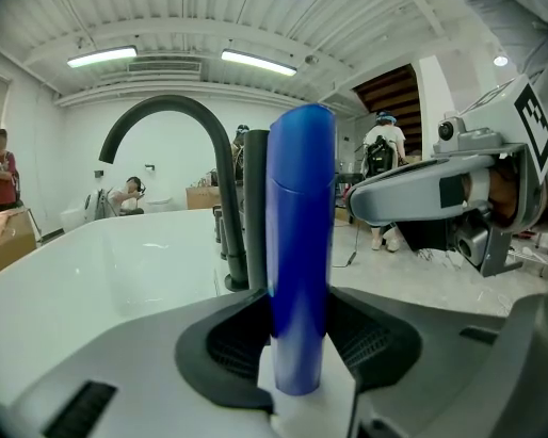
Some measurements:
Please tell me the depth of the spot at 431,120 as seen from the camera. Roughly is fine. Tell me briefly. Roughly 1.3 m.
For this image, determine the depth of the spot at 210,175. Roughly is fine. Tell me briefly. 2.8 m.
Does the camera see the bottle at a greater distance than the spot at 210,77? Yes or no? No
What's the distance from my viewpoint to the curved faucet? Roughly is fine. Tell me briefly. Approximately 0.2 m.
